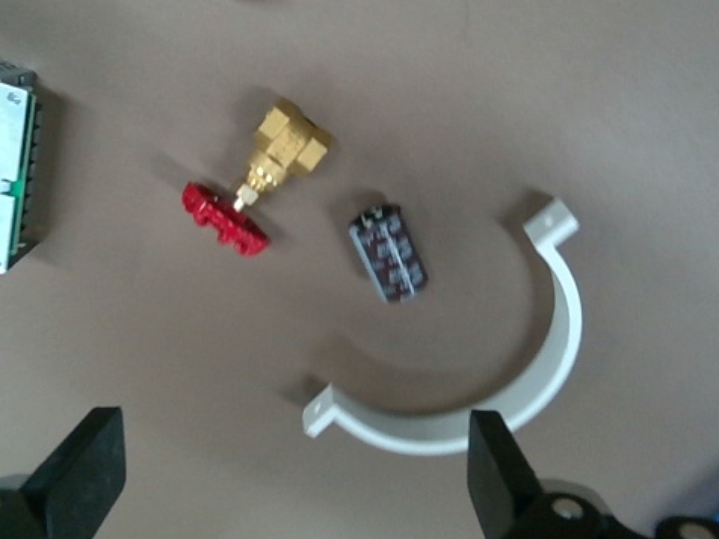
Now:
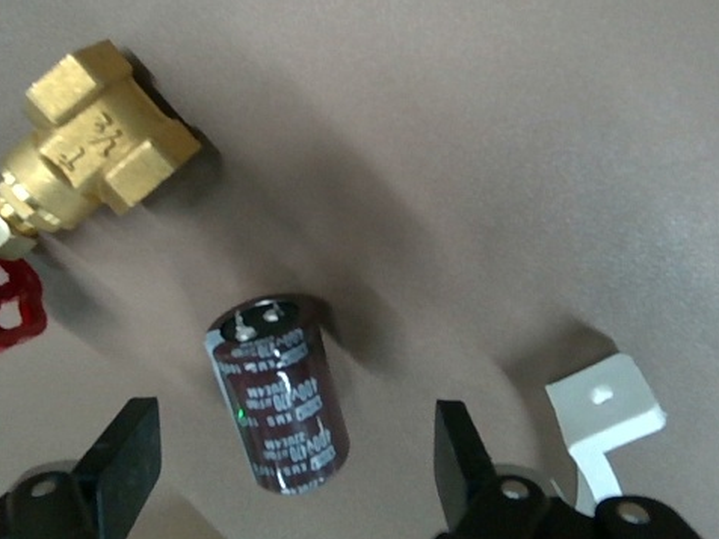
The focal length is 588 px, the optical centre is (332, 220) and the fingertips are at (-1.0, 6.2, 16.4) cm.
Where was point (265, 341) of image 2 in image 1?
[380, 223]
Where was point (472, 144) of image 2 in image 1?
[458, 109]
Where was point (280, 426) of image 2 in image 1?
[395, 264]
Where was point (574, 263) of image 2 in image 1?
[523, 159]
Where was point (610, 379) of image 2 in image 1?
[551, 213]
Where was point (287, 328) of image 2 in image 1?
[389, 215]
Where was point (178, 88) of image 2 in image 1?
[314, 112]
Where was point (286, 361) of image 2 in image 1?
[393, 231]
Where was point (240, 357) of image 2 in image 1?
[369, 233]
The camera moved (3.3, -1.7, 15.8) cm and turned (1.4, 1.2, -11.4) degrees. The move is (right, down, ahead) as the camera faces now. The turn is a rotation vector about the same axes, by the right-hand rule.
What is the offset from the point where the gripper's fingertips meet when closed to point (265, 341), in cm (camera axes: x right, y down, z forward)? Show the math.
Same point in image 1: (380, 223)
Lens distortion: small
With the camera's turn undone = (380, 223) rotated by (-1.4, -1.2, 11.4) degrees = (365, 245)
Parallax in x = 365 - 265 = 100 px
Pixels from centre = 365 - 332 = 33 px
Depth = (focal length * move right - pixels from centre * move ahead) / parallax = (588 * 3.3 - 33 * 15.8) / 100 = (1940.4 - 521.4) / 100 = 1419 / 100 = 14.2 cm
Right of the camera = (x - centre x) * depth / focal length = (265 - 332) * 14.2 / 588 = -1.6 cm
Down from the camera = (y - centre y) * depth / focal length = (341 - 220) * 14.2 / 588 = 2.9 cm
Offset = (right, down, depth) - fingertips = (-1.6, 2.9, 14.2) - (-1.0, 6.2, 16.4) = (-0.6, -3.3, -2.2) cm
Between the fingers? no
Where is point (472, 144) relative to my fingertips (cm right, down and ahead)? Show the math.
Same point in image 1: (458, 109)
Lens distortion: small
With the camera's turn undone = (458, 109) rotated by (-1.4, -1.2, 11.4) degrees = (463, 150)
Parallax in x = 463 - 472 = -9 px, too small to triangulate
Depth ≈ 15.0 cm
Right of the camera = (x - centre x) * depth / focal length = (472 - 332) * 15.0 / 588 = 3.6 cm
Down from the camera = (y - centre y) * depth / focal length = (144 - 220) * 15.0 / 588 = -1.9 cm
Offset = (right, down, depth) - fingertips = (3.6, -1.9, 15.0) - (-1.0, 6.2, 16.4) = (4.6, -8.1, -1.4) cm
Between the fingers? no
